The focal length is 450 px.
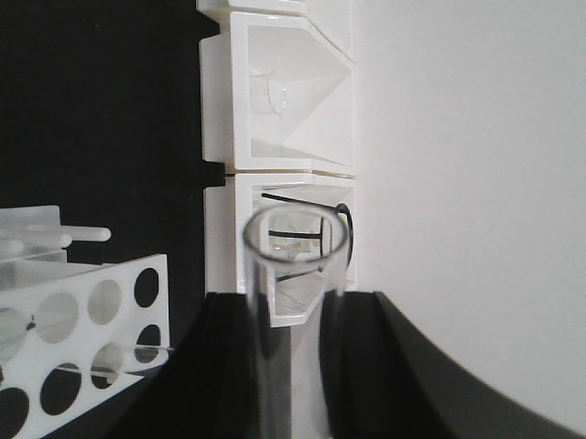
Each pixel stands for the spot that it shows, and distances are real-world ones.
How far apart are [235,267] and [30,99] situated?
23.8 centimetres

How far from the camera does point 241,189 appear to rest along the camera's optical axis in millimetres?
451

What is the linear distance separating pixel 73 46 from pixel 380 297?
31.9 centimetres

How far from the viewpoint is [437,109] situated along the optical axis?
0.594 meters

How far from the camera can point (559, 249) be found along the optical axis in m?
0.550

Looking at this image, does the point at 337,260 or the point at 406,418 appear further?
the point at 337,260

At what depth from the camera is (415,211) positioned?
1.995 ft

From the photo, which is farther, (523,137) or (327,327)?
(523,137)

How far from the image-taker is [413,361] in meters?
0.081

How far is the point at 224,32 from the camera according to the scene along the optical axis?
0.464m

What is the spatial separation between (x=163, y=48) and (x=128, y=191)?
6.03 inches

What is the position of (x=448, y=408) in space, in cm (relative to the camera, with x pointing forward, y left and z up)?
(6.7, -2.3, -3.0)

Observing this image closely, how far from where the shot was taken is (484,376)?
585 millimetres

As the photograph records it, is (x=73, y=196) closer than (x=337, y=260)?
No

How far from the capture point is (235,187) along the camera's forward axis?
450mm

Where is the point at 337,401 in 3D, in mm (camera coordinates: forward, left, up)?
(87, -9, -38)

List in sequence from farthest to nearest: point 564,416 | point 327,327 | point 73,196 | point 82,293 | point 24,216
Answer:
point 564,416 > point 73,196 > point 24,216 > point 82,293 > point 327,327

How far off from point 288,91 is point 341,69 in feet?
0.265

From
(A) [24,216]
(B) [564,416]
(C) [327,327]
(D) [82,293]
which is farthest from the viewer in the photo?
(B) [564,416]

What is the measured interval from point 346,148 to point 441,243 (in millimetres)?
182

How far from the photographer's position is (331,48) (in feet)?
1.691

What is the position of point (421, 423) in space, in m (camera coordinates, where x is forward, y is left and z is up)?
(0.068, -0.019, -0.033)

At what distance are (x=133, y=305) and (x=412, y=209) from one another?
43.6cm
